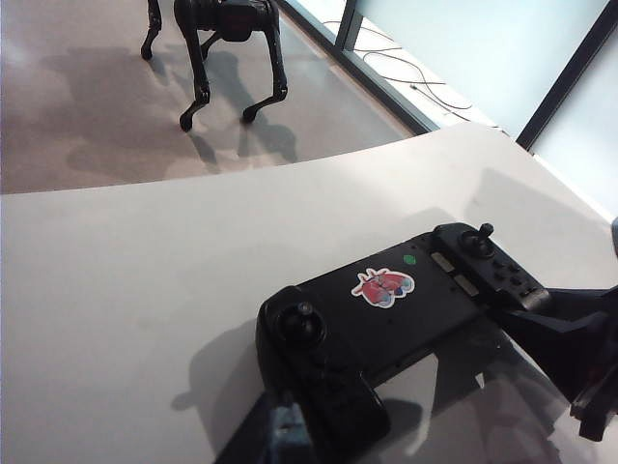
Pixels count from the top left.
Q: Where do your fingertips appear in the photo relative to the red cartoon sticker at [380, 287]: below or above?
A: The fingertips appear below the red cartoon sticker at [380, 287] in the photo.
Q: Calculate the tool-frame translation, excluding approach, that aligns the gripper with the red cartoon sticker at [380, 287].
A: In gripper coordinates, pointing the fingers straight at the red cartoon sticker at [380, 287] calls for a shift of 5.5 cm to the right and 11.3 cm down.
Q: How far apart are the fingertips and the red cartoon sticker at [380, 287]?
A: The red cartoon sticker at [380, 287] is 23.6 cm away.
